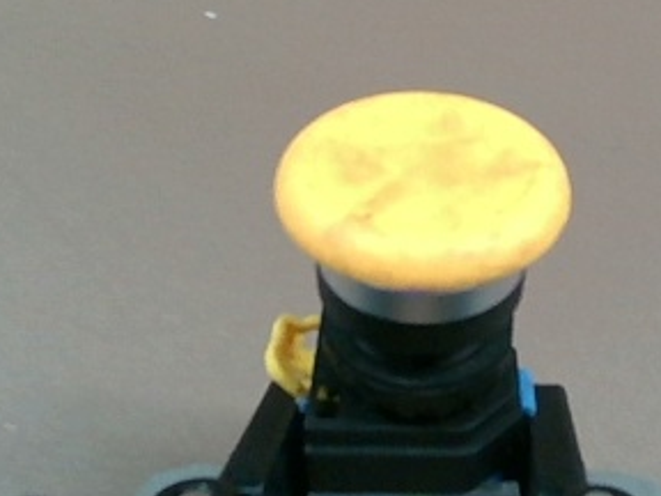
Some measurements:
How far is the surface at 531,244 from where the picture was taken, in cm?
~11.0 centimetres.
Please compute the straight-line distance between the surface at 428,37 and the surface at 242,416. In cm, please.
~13.3 centimetres.
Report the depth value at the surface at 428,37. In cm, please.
~28.3 centimetres.
